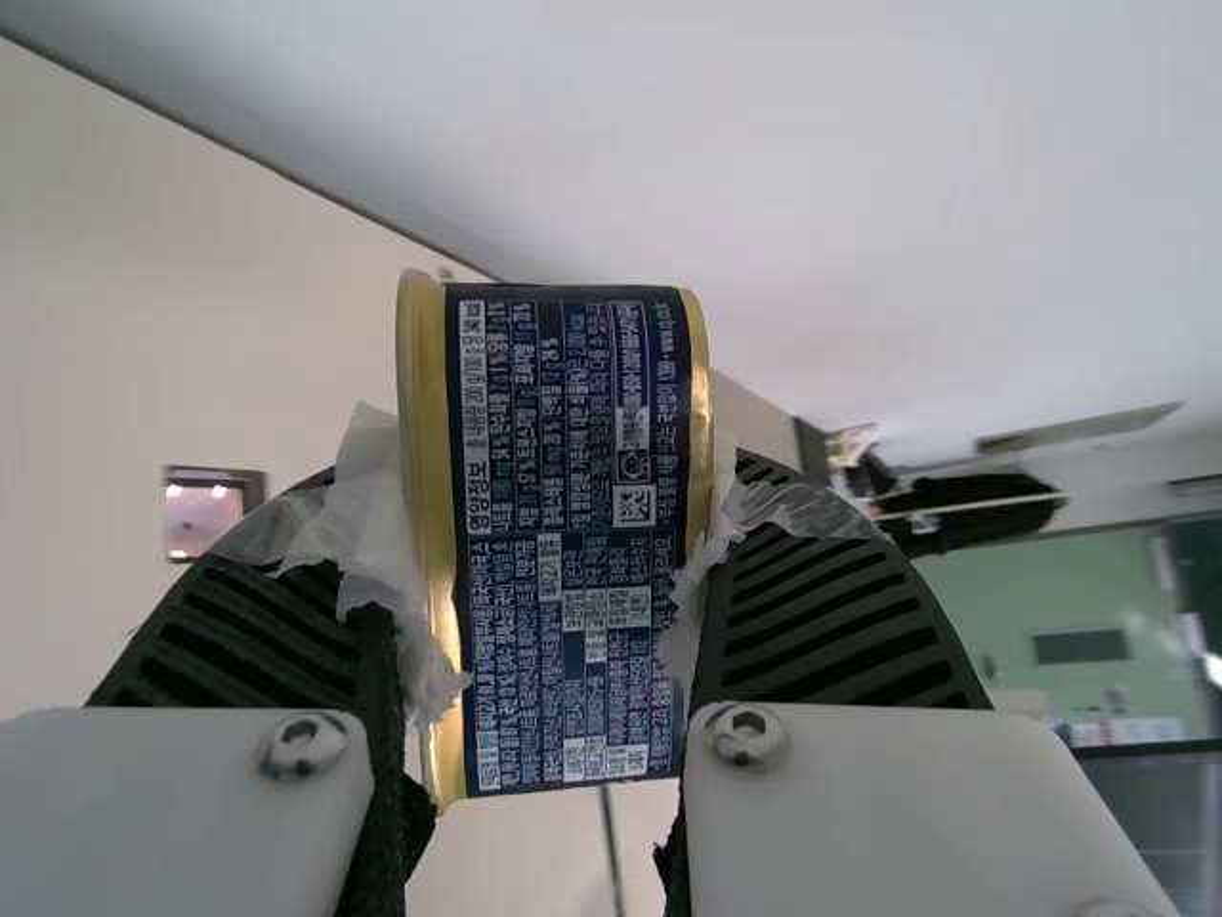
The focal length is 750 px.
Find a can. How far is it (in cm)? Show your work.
Pixel: (558, 411)
Opposite edges: (548, 286), (577, 784)
Size in pixels = √((577 - 548)² + (784 - 286)²) = 499 px
Physical size ≈ 7.9 cm
Distance from the camera = focal length × physical size / size in pixels = 750 × 7.9 / 499 = 11.9 cm
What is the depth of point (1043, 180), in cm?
65.5
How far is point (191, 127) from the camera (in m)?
0.47
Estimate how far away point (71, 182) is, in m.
0.36
